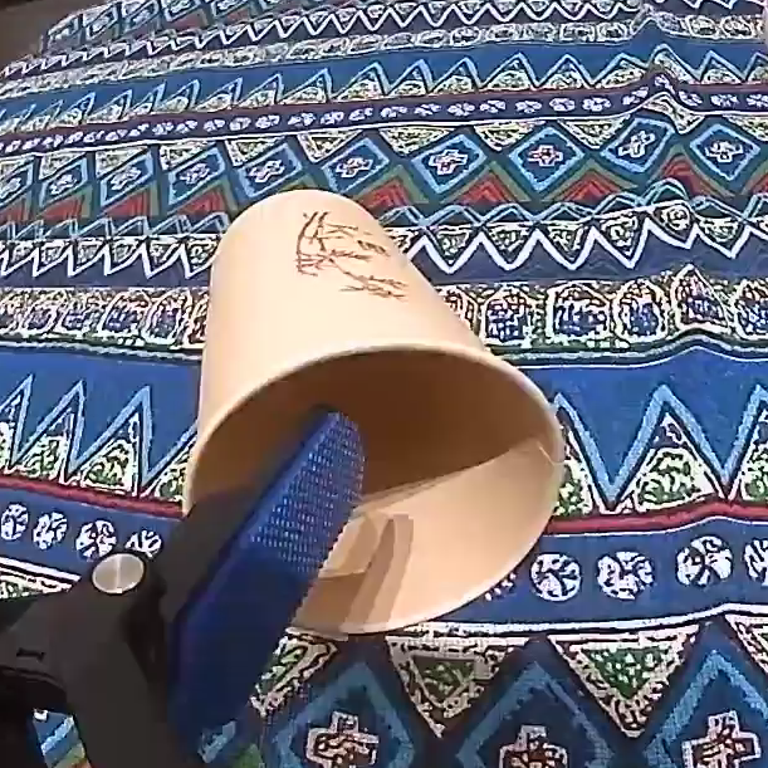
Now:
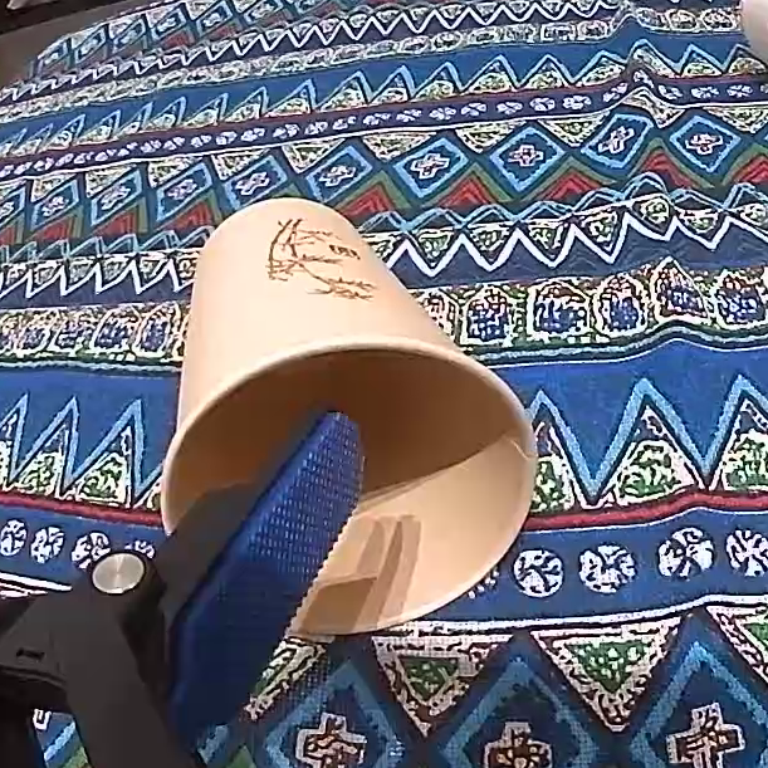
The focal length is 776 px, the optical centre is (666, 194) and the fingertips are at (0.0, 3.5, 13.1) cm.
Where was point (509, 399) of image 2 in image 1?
[541, 403]
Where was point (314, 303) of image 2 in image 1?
[346, 300]
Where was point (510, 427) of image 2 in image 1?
[539, 432]
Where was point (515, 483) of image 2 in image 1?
[539, 487]
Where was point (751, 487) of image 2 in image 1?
out of view
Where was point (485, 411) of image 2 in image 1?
[516, 415]
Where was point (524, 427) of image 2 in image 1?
[552, 432]
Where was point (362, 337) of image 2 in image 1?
[398, 337]
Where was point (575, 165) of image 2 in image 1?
[594, 167]
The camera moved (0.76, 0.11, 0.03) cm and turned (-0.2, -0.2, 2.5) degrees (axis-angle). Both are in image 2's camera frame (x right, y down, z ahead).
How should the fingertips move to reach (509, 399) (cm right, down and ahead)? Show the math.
In image 1: (541, 403)
Lens distortion: small
Without the rotation = (541, 403) rotated by (0.2, 0.2, -2.5) degrees = (553, 405)
Shift in x = 553 - 509 = 44 px
Pixels from centre = 553 - 666 = -113 px
Depth = (focal length * move right - pixels from centre * move ahead) / shift = (776 * 0.76 - (-113) * 0.03) / 44 = (589.76 - (-3.39)) / 44 = 593.15 / 44 = 13.5 cm
Right of the camera ~ -2.8 cm
Down from the camera ~ 3.7 cm
Offset = (right, down, depth) - fingertips = (-2.8, 3.7, 13.5) - (0.0, 3.5, 13.1) = (-2.8, 0.2, 0.4) cm
Between the fingers? maybe
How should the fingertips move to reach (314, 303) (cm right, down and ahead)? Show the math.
In image 1: (346, 300)
Lens distortion: too large to triangulate
Estimated depth ~ 12.5 cm
Right of the camera ~ -6.2 cm
Down from the camera ~ 1.9 cm
Offset = (right, down, depth) - fingertips = (-6.2, 1.9, 12.5) - (0.0, 3.5, 13.1) = (-6.2, -1.6, -0.6) cm
Between the fingers? no
